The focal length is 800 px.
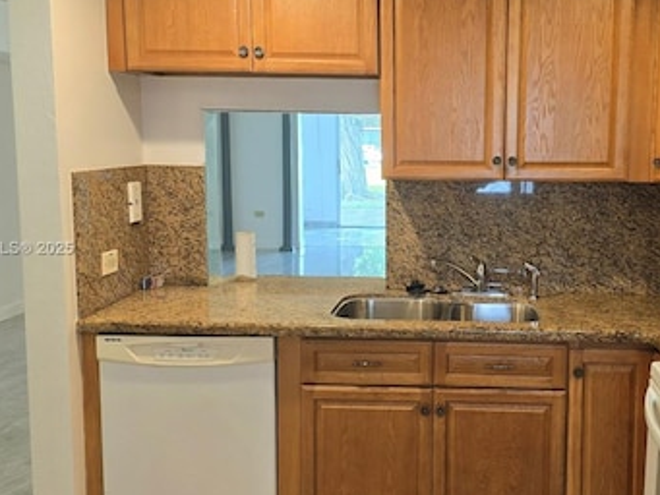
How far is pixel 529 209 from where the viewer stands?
320 centimetres

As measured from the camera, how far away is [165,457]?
288cm

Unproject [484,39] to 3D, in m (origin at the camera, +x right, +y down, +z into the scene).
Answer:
(0.56, -0.76, 2.86)

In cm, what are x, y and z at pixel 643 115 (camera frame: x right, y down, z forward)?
(113, -48, 277)

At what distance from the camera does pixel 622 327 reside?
2.57 m

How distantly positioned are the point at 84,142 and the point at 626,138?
6.29 ft

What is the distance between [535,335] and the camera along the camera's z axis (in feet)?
8.47

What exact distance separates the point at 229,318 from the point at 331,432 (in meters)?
0.53

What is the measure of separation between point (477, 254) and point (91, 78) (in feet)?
5.23

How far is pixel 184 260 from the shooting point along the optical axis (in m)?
3.47

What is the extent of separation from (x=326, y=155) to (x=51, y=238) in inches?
49.9

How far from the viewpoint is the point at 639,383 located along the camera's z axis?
2556 mm

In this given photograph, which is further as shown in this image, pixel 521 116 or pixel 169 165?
pixel 169 165

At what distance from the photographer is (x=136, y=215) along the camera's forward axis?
329cm

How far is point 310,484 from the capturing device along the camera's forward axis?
9.27 ft

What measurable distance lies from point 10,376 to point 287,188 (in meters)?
2.59

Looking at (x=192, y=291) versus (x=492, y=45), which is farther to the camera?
(x=192, y=291)

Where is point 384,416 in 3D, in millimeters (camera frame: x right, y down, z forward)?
(189, 583, 2746)

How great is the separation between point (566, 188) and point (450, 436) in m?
1.13

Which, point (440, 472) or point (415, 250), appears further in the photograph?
point (415, 250)

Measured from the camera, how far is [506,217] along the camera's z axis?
3223 mm
